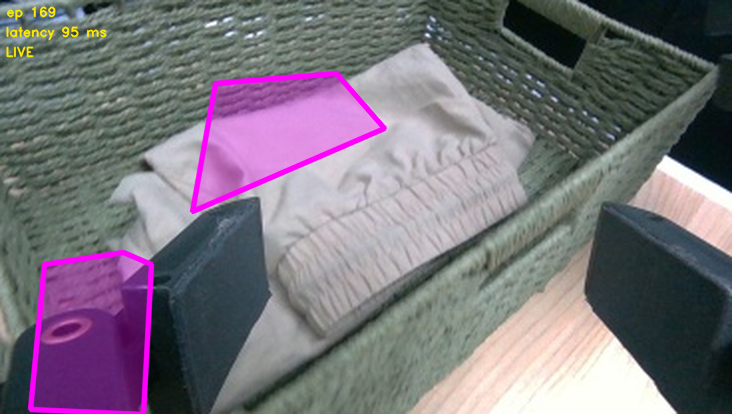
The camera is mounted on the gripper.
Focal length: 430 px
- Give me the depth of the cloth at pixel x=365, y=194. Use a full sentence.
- The z-distance from the camera to the cloth at pixel x=365, y=194 is 27.1 cm.
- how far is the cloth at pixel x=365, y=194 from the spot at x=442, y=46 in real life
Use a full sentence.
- Measured point to point, the spot at x=442, y=46 and the cloth at pixel x=365, y=194 are 23.3 cm apart.
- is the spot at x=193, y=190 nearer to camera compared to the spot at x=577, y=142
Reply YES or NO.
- YES
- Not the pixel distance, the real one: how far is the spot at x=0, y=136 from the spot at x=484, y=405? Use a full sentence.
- A straight line from the spot at x=0, y=136 to the spot at x=484, y=405 would be 31.7 cm long.
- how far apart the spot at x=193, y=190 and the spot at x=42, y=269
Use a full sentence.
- distance from the spot at x=193, y=190 to the spot at x=42, y=269 is roughly 10.0 cm
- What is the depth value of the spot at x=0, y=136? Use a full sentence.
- Measured from the camera, the spot at x=0, y=136 is 26.3 cm away.
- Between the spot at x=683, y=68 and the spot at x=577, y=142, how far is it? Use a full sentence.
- The vector from the spot at x=577, y=142 to the spot at x=683, y=68 has a length of 9.5 cm.
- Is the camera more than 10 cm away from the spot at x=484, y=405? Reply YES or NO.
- YES
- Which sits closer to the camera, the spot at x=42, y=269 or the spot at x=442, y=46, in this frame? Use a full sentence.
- In the depth comparison of the spot at x=42, y=269 and the spot at x=442, y=46, the closer one is the spot at x=42, y=269.
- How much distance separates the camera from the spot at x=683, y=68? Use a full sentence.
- The range from the camera to the spot at x=683, y=68 is 26.8 cm.
